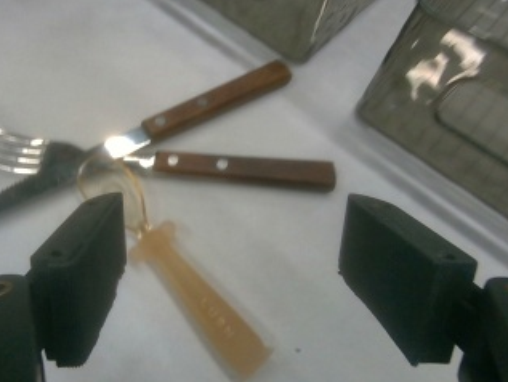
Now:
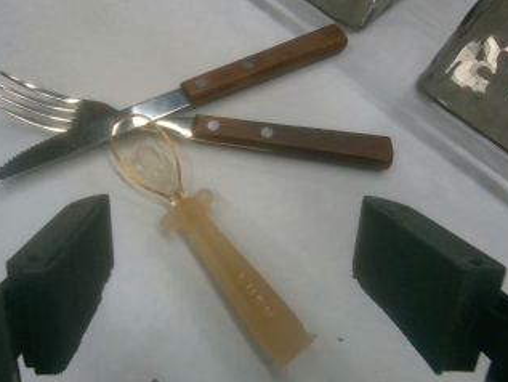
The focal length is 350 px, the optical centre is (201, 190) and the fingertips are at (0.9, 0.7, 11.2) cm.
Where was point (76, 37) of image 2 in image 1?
[40, 81]
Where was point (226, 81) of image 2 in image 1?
[183, 117]
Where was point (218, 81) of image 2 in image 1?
[176, 118]
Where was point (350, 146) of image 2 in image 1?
[297, 173]
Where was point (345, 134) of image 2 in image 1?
[293, 161]
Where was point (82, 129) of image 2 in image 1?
[50, 170]
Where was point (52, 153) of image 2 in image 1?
[22, 195]
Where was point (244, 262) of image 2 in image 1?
[206, 286]
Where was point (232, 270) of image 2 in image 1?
[196, 295]
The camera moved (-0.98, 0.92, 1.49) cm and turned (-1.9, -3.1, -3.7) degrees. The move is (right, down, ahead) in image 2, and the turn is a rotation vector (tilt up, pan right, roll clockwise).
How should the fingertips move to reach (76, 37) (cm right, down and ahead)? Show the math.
Same point in image 1: (40, 81)
Lens distortion: small
Without the rotation = (40, 81) rotated by (1.9, 3.1, 3.7) degrees = (68, 61)
Shift in y = 61 - 37 = 24 px
Pixels from centre = 61 - 190 = -129 px
Depth = (focal length * move down - pixels from centre * move ahead) / shift = (350 * 0.92 - (-129) * 1.49) / 24 = (322 - (-192.21)) / 24 = 514.21 / 24 = 21.4 cm
Right of the camera = (x - centre x) * depth / focal length = (76 - 201) * 21.4 / 350 = -7.6 cm
Down from the camera = (y - centre y) * depth / focal length = (37 - 190) * 21.4 / 350 = -9.4 cm
From the fingertips = (right, down, depth) - fingertips = (-7.6, -9.4, 21.4) - (0.9, 0.7, 11.2) = (-8.5, -10.1, 10.2) cm
Is that point where the fingertips would close? no
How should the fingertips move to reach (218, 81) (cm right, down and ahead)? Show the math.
Same point in image 1: (176, 118)
Lens distortion: small
Without the rotation = (176, 118) rotated by (1.9, 3.1, 3.7) degrees = (200, 105)
Shift in y = 105 - 81 = 24 px
Pixels from centre = 105 - 190 = -85 px
Depth = (focal length * move down - pixels from centre * move ahead) / shift = (350 * 0.92 - (-85) * 1.49) / 24 = (322 - (-126.65)) / 24 = 448.65 / 24 = 18.7 cm
Right of the camera = (x - centre x) * depth / focal length = (218 - 201) * 18.7 / 350 = 0.9 cm
Down from the camera = (y - centre y) * depth / focal length = (81 - 190) * 18.7 / 350 = -5.8 cm
From the fingertips = (right, down, depth) - fingertips = (0.9, -5.8, 18.7) - (0.9, 0.7, 11.2) = (0.0, -6.5, 7.5) cm
Is that point where the fingertips would close? no
